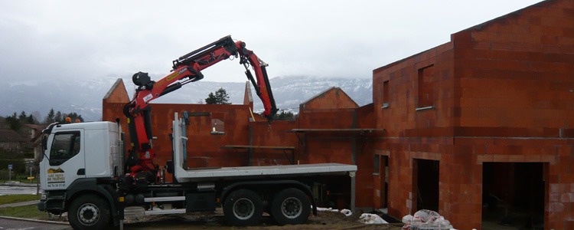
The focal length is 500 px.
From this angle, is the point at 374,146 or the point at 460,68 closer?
the point at 460,68

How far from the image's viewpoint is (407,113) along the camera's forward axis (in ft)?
49.0

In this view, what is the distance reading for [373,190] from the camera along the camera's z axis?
17641 mm

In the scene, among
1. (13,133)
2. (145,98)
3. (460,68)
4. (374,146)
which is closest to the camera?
(460,68)

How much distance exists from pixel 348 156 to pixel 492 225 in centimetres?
512

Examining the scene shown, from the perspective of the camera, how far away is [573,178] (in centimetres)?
1273

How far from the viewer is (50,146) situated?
41.8 feet

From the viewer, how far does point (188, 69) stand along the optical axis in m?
15.3

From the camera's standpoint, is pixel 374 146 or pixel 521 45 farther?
pixel 374 146

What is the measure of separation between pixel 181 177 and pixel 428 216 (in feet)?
20.9

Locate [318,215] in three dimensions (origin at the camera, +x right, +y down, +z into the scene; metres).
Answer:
(0.96, 3.06, 15.23)

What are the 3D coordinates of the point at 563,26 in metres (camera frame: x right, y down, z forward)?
(7.11, -2.27, 12.88)

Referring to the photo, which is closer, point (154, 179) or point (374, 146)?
point (154, 179)

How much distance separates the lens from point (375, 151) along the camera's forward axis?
57.2 feet

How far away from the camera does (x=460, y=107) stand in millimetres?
12359

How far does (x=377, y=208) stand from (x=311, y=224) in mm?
4498

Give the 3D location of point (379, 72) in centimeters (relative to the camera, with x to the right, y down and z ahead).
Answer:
(321, -148, 1745)

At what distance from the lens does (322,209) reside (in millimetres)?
16312

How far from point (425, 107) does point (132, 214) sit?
27.2 feet

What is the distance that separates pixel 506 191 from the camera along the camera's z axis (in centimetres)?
1806

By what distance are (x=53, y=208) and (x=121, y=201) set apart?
162cm

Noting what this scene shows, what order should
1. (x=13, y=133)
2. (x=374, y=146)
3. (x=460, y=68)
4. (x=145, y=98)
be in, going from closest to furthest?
(x=460, y=68), (x=145, y=98), (x=374, y=146), (x=13, y=133)

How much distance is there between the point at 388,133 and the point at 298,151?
392cm
